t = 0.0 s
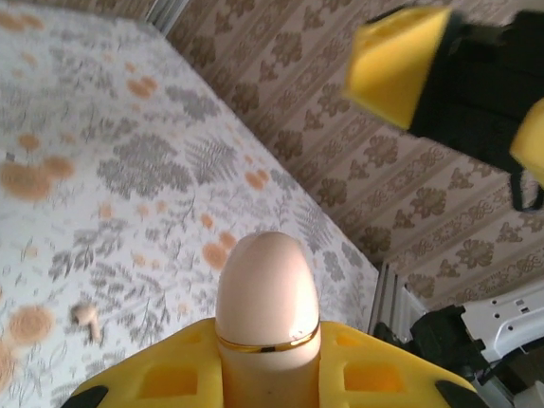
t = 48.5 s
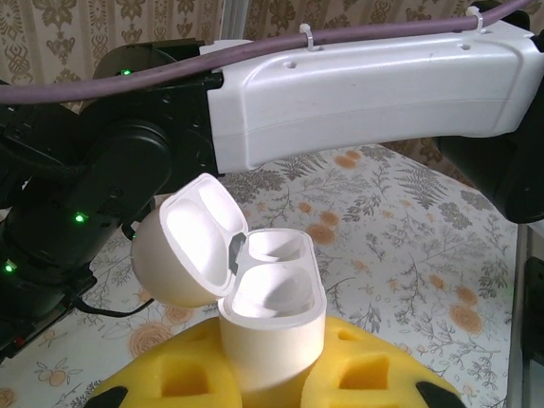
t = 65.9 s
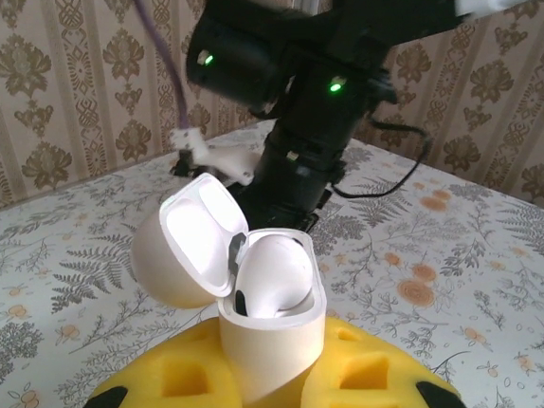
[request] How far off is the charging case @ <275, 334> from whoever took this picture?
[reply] Roughly 63 millimetres from the viewpoint.
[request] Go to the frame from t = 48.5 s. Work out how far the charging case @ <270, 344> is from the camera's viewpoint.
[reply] Looks like 63 millimetres.
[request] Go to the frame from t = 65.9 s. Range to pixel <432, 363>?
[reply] The camera is 337 millimetres from pixel <432, 363>.
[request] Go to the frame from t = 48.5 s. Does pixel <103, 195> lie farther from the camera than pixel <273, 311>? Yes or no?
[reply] yes
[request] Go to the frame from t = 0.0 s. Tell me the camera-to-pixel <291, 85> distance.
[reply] It's roughly 771 millimetres from the lens.
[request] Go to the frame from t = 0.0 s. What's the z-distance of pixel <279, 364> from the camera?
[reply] About 67 millimetres.
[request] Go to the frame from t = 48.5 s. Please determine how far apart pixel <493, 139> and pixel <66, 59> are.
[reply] Estimated: 625 millimetres.
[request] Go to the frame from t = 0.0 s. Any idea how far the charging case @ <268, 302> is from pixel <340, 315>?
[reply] My estimate is 533 millimetres.
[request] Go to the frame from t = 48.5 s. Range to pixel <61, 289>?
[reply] It's about 229 millimetres away.
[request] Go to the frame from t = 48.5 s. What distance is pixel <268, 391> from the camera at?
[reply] 67 millimetres from the camera.
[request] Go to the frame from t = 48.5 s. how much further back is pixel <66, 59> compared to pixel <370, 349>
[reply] 518 millimetres behind.
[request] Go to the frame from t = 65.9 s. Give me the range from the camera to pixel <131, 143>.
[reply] That's 617 millimetres.
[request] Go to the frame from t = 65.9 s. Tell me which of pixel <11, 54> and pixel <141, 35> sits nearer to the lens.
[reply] Pixel <11, 54>.
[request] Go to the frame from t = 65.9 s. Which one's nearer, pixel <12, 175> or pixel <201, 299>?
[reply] Pixel <201, 299> is in front.
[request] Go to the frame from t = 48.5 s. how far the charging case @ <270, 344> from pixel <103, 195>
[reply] 141 millimetres or so.
